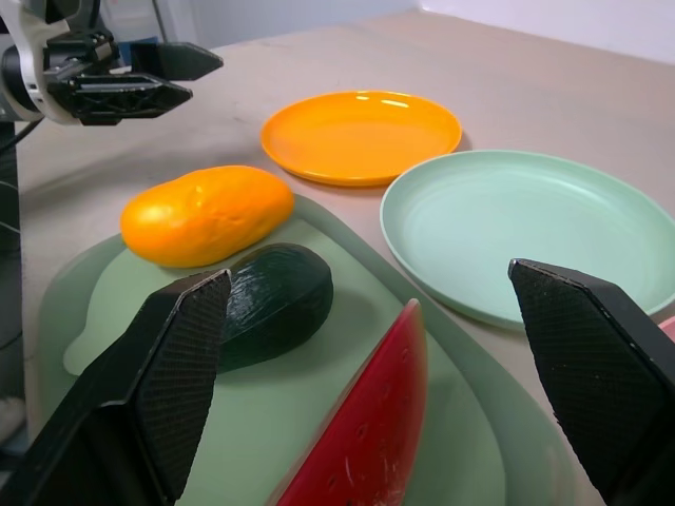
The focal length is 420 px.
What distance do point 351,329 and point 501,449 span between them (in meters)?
0.093

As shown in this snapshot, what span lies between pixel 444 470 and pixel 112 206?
1.046ft

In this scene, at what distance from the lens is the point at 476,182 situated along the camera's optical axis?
33.6cm

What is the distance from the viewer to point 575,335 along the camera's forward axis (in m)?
0.075

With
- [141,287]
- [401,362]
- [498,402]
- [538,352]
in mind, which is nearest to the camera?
[538,352]

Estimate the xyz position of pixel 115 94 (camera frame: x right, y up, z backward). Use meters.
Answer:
(-0.153, 0.113, -0.293)

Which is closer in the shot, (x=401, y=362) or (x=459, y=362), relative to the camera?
(x=401, y=362)

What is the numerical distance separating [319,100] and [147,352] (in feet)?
1.505

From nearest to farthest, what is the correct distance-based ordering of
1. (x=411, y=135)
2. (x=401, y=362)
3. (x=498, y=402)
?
(x=401, y=362), (x=498, y=402), (x=411, y=135)

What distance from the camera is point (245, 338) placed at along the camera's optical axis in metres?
0.198

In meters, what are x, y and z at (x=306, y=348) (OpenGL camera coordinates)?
(-0.014, -0.051, -0.224)

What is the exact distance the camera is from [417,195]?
0.326 meters

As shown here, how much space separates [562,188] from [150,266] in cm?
31.4

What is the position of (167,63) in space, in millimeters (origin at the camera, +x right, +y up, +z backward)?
(-135, 156, -340)

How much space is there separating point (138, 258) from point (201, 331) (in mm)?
230

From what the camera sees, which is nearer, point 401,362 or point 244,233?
point 401,362

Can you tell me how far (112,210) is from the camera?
1.128ft

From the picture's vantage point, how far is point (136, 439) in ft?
0.192

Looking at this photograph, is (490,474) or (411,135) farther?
(411,135)

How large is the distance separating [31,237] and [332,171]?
0.250 meters

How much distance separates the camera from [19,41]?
0.272 m

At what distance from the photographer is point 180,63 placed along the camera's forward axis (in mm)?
341

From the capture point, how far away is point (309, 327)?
21.2 cm
